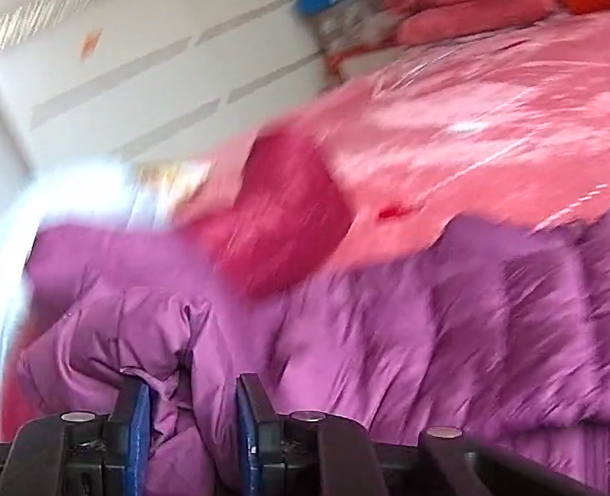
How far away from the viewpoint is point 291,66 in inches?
107.28

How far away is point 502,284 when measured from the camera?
1.273 ft

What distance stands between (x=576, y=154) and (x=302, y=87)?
2206 millimetres

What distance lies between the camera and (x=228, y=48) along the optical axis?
2560 millimetres

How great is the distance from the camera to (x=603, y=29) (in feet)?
3.693

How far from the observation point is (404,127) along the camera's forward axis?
1.040m

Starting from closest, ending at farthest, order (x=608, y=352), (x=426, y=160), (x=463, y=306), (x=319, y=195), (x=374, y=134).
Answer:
(x=608, y=352), (x=463, y=306), (x=319, y=195), (x=426, y=160), (x=374, y=134)

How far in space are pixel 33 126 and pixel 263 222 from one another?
79.35 inches

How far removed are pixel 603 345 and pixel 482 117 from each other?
0.666 m

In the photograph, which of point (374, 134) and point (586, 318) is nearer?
point (586, 318)

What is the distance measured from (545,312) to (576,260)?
49 mm

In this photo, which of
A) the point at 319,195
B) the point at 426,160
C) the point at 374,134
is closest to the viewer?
the point at 319,195

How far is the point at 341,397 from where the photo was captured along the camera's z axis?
0.368m

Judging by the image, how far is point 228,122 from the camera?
260.7cm

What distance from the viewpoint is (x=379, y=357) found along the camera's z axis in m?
0.381

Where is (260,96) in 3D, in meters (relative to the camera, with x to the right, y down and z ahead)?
(-0.186, -0.654, 2.668)

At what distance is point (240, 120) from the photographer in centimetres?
263.6

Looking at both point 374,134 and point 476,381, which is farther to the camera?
point 374,134

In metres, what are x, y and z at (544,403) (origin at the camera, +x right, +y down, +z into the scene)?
(0.125, 0.078, 0.298)

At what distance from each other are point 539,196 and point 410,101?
0.665 meters

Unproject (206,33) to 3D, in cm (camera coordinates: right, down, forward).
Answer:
(-39.4, -89.6, 249.8)

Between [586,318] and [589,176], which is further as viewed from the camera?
[589,176]

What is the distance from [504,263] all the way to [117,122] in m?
2.191
